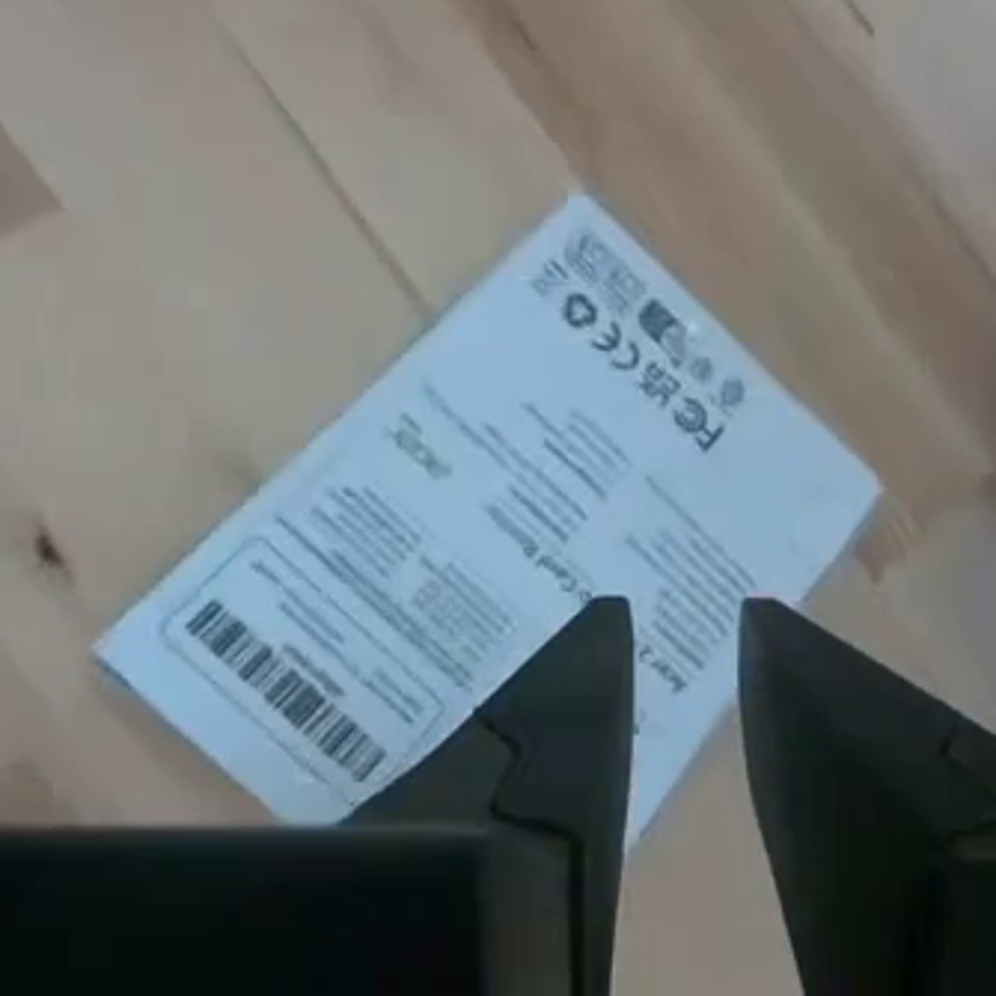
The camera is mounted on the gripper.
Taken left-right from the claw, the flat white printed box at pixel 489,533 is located 2.8 cm left.
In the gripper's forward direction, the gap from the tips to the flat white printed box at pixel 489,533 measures 4.8 cm.
